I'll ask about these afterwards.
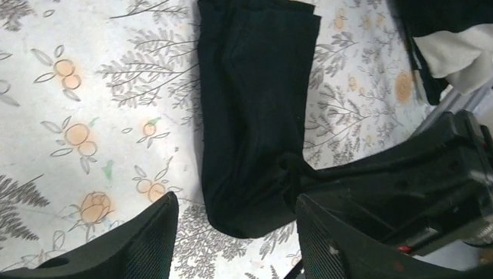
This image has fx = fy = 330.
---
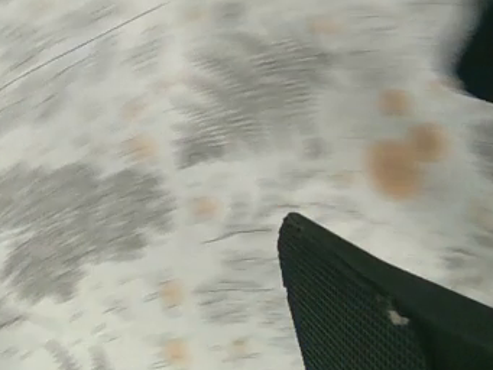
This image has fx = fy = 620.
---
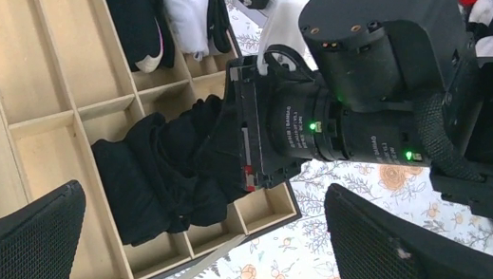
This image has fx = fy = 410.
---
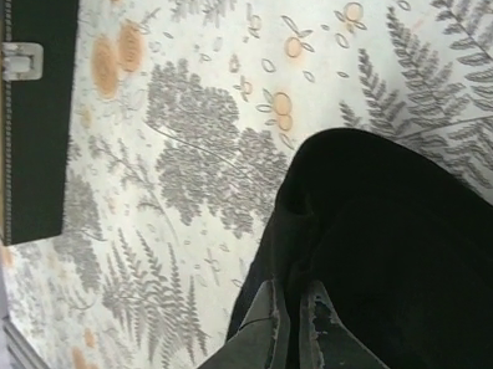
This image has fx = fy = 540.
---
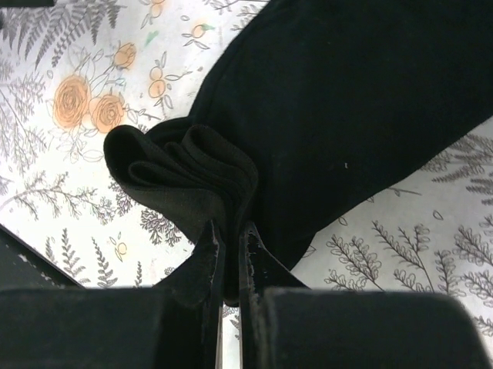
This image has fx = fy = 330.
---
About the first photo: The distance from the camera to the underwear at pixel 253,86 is 24 cm.
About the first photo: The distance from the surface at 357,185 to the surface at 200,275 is 13 cm.
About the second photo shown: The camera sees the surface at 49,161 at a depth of 38 cm.
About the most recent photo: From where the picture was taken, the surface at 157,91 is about 20 cm away.
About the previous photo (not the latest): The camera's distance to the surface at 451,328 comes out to 17 cm.
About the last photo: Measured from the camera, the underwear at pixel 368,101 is 14 cm away.
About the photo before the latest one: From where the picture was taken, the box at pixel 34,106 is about 41 cm away.
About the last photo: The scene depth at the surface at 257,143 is 15 cm.
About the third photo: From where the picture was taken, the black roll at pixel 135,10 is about 38 cm away.
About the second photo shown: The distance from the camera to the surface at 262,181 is 44 cm.
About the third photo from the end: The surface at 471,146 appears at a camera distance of 21 cm.
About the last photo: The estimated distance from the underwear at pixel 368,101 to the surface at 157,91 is 12 cm.
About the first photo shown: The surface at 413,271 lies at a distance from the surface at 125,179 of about 18 cm.
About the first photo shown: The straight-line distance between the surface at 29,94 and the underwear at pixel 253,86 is 14 cm.
